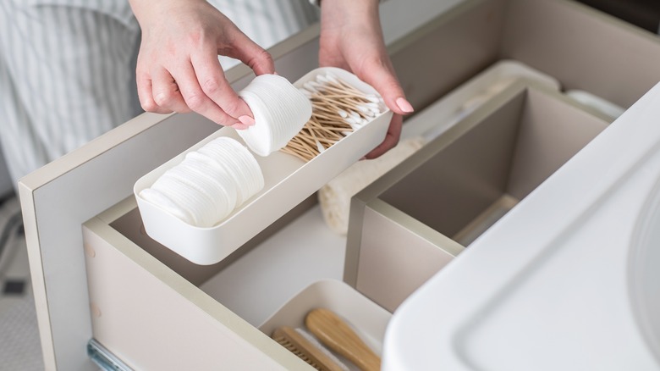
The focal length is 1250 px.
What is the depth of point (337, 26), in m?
1.197
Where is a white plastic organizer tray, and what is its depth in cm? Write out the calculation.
Position in the image: (272, 194)
Edge pixels: (161, 242), (389, 113)
Apparent size = √((389 - 161)² + (242 - 113)²) = 262 px
True size ≈ 21.0 cm
Depth = focal length × true size / apparent size = 1250 × 21.0 / 262 = 100.2 cm
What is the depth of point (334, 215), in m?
1.279
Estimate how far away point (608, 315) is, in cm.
84.9
